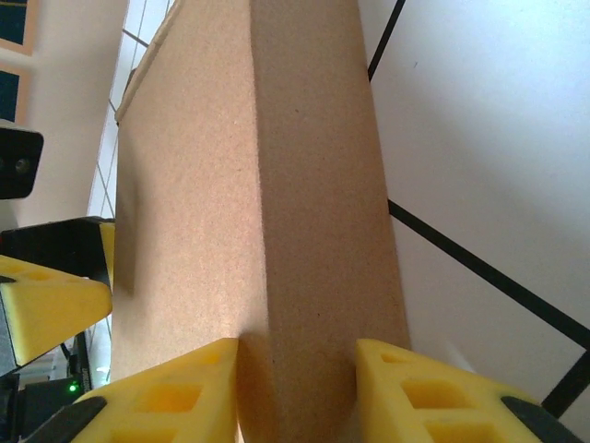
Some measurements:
For the spot at 35,206 and the box located at 303,203, whose distance to the camera is larger?
Answer:
The spot at 35,206, I'd say.
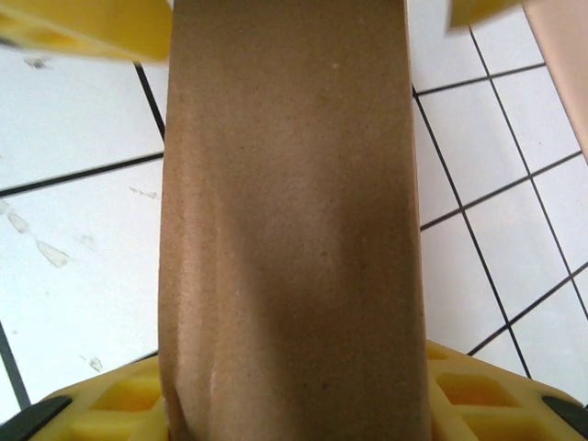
For the paper box located at 286,231 and the spot at 523,349, whose distance to the camera is larger?
Answer:
The spot at 523,349, I'd say.
